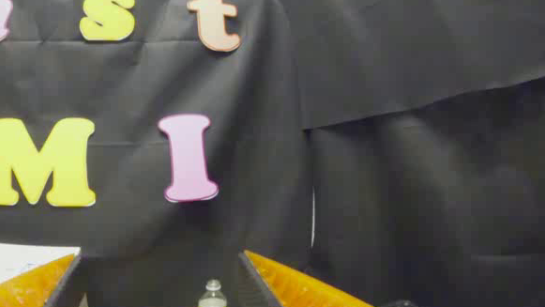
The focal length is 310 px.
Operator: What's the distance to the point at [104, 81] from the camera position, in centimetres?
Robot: About 79.0 cm
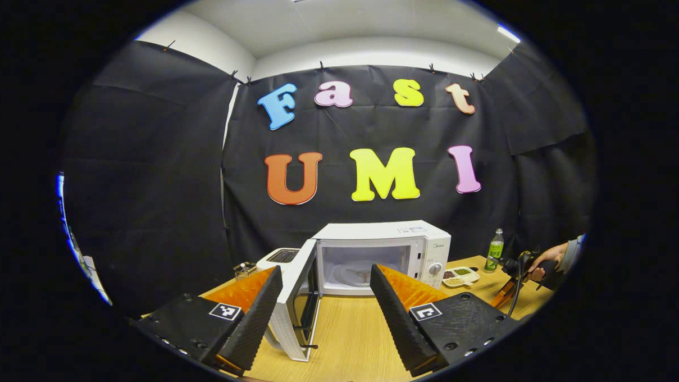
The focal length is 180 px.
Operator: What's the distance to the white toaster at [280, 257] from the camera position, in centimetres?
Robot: About 50.3 cm
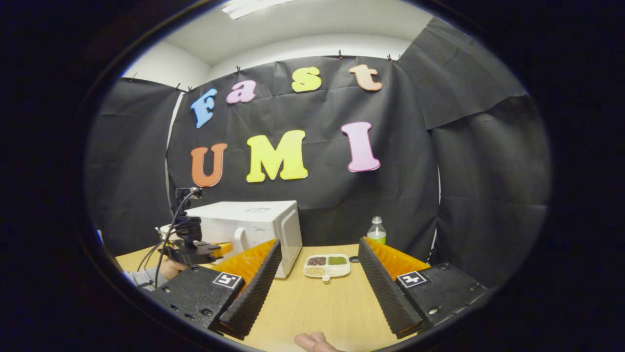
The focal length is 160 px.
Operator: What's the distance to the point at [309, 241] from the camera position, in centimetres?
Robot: About 78.4 cm
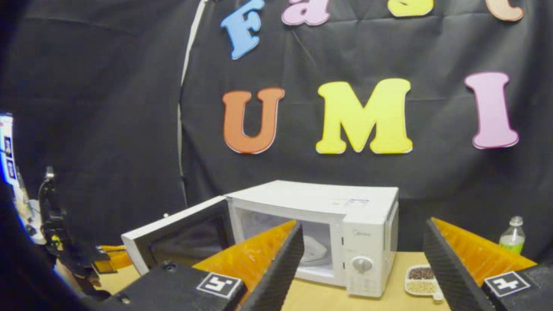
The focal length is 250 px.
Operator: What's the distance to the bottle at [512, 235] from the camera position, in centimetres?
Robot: About 31.3 cm
